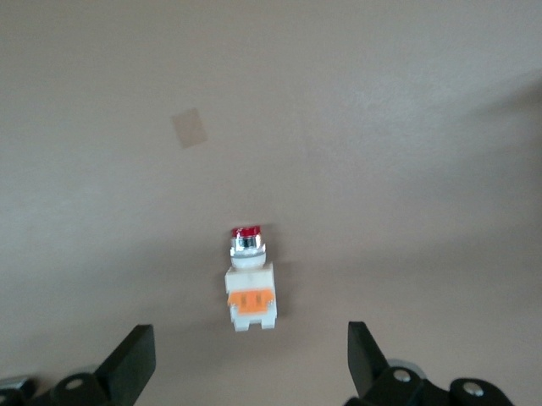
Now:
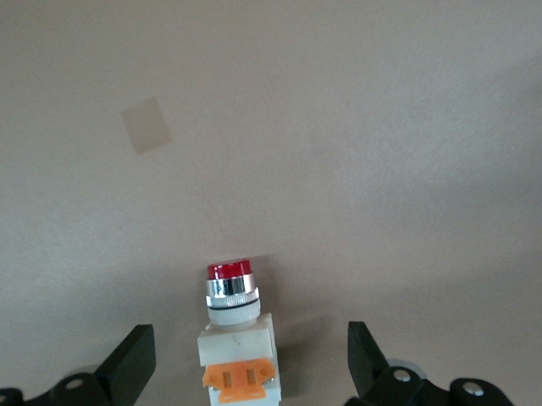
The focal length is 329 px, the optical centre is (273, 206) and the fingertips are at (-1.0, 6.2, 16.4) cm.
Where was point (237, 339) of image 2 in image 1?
[250, 277]
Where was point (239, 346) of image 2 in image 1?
[251, 281]
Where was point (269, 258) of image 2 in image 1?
[273, 225]
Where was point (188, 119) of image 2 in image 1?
[220, 125]
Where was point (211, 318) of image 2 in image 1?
[232, 263]
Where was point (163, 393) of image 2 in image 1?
[199, 308]
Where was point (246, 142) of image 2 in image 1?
[261, 144]
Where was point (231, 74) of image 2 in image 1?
[252, 94]
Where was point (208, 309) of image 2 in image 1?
[231, 258]
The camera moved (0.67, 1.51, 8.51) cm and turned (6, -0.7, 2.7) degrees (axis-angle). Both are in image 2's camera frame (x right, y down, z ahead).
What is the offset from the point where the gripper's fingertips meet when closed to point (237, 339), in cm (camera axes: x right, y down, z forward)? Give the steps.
Match in image 1: (250, 277)
Lens distortion: small, but the point shifts too little to triangulate reliably
Estimated depth: about 16.6 cm
Right of the camera = (x - centre x) * depth / focal length = (237 - 273) * 16.6 / 329 = -1.8 cm
Down from the camera = (y - centre y) * depth / focal length = (339 - 206) * 16.6 / 329 = 6.7 cm
From the fingertips = (right, down, depth) - fingertips = (-1.8, 6.7, 16.6) - (-1.0, 6.2, 16.4) = (-0.8, 0.5, 0.2) cm
If I closed now, would that point be between the fingertips? yes
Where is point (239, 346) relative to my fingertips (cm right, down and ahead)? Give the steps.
Match in image 1: (251, 281)
Lens distortion: small
Without the rotation = (251, 281) rotated by (-6, 0.7, -2.7) degrees = (259, 319)
Disparity in y = 319 - 346 = -27 px
Pixels from centre = 319 - 206 = 113 px
Depth = (focal length * move down - pixels from centre * move ahead) / disparity = (329 * 1.51 - 113 * 8.51) / (-27) = (496.79 - 961.63) / (-27) = -464.84 / (-27) = 17.2 cm
Right of the camera = (x - centre x) * depth / focal length = (239 - 273) * 17.2 / 329 = -1.8 cm
Down from the camera = (y - centre y) * depth / focal length = (346 - 206) * 17.2 / 329 = 7.3 cm
From the fingertips = (right, down, depth) - fingertips = (-1.8, 7.3, 17.2) - (-1.0, 6.2, 16.4) = (-0.8, 1.1, 0.8) cm
If I closed now, would that point be between the fingertips? maybe
